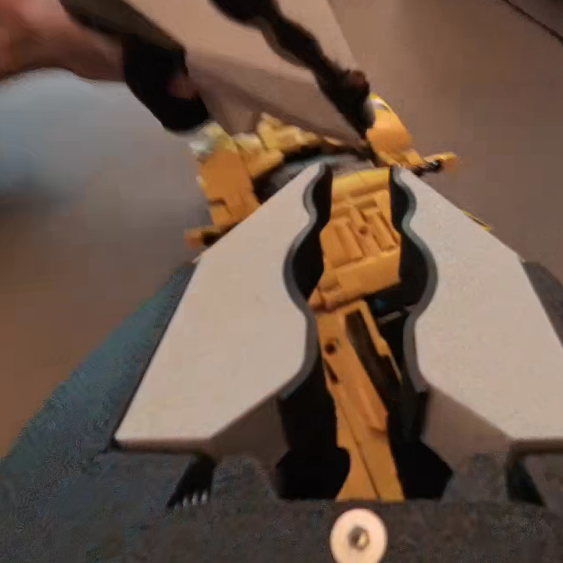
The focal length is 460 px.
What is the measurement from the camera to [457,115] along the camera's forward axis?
13.16 inches

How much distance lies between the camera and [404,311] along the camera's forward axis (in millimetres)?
187

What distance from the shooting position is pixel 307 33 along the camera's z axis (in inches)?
6.21

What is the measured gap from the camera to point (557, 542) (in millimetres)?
49

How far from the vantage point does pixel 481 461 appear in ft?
0.197

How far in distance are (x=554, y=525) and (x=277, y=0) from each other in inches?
6.83

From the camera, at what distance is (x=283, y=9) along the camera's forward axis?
6.28 inches

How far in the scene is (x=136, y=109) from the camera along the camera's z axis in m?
0.365

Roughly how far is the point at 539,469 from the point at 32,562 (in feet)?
0.198

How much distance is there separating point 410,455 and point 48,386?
0.184m

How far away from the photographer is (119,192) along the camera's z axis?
0.324 meters

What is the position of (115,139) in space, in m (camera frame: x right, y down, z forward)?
(-0.114, -0.105, 0.350)

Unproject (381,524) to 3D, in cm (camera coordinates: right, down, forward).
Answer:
(1.2, 2.6, 5.4)

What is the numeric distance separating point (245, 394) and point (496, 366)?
3.9 centimetres

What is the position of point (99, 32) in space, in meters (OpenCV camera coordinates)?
(-0.061, -0.088, 0.166)

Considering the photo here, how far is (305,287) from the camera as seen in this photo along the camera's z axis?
0.105m
